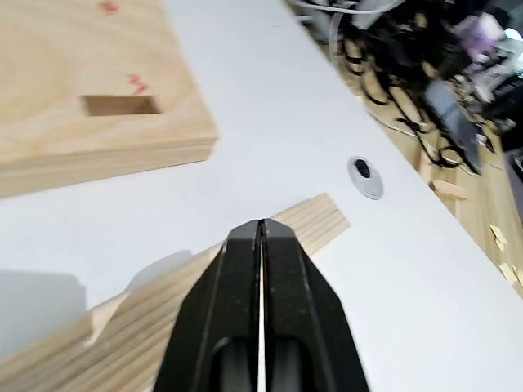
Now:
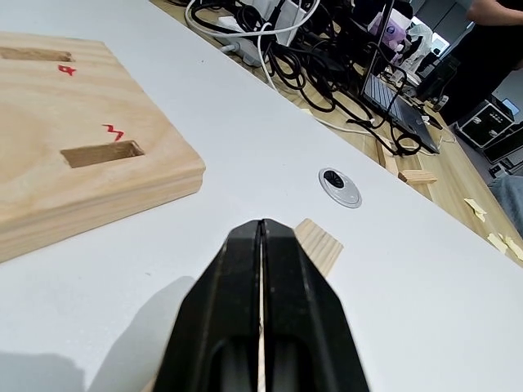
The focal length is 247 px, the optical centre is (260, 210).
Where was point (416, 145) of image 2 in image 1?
[459, 160]
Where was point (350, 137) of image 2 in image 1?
[394, 135]
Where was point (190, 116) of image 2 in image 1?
[251, 78]
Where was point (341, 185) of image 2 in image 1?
[368, 176]
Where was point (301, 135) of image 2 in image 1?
[346, 120]
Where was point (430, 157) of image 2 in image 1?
[470, 176]
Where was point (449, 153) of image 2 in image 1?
[492, 179]
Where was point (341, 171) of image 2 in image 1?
[372, 163]
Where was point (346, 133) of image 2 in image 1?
[391, 130]
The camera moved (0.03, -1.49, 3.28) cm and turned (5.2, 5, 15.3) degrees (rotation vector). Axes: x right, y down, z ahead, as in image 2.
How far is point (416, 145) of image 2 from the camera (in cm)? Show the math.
In image 1: (459, 160)
Lens distortion: small
Without the rotation = (459, 160) rotated by (-5.2, -5, -15.3) degrees = (407, 141)
Shift in x = 407 − 416 = -9 px, too small to triangulate
Depth ≈ 59.2 cm
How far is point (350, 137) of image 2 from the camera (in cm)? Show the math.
In image 1: (394, 135)
Lens distortion: small
Without the rotation = (394, 135) rotated by (-5.2, -5, -15.3) degrees = (345, 133)
Shift in x = 345 − 350 = -5 px, too small to triangulate
Depth ≈ 42.0 cm
